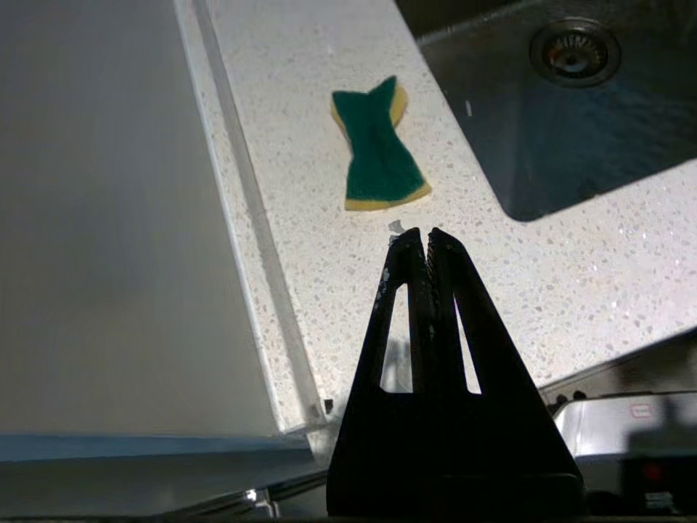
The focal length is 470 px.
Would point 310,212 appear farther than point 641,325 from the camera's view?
Yes

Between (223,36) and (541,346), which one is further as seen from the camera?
(223,36)

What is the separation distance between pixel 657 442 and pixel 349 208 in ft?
2.45

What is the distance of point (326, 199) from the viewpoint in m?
0.36

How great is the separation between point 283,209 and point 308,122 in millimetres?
78

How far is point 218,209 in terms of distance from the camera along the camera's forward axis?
0.30m

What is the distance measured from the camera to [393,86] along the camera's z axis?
0.35m

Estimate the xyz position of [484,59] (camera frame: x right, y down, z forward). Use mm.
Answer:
(180, -267, 612)

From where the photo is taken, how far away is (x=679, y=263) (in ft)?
0.92

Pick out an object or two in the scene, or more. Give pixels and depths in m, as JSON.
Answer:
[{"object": "drain", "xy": [576, 51], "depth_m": 0.597}]

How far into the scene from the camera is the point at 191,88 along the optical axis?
34.7 centimetres

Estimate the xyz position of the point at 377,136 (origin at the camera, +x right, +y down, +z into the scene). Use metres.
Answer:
(0.022, -0.090, 0.343)

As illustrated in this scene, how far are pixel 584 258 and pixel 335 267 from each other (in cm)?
16.7

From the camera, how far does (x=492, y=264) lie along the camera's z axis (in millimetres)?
308

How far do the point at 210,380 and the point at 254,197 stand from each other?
0.18m

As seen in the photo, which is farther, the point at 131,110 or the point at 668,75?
the point at 668,75

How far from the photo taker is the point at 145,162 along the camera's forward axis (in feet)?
0.73

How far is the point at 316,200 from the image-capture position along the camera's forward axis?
1.173 feet
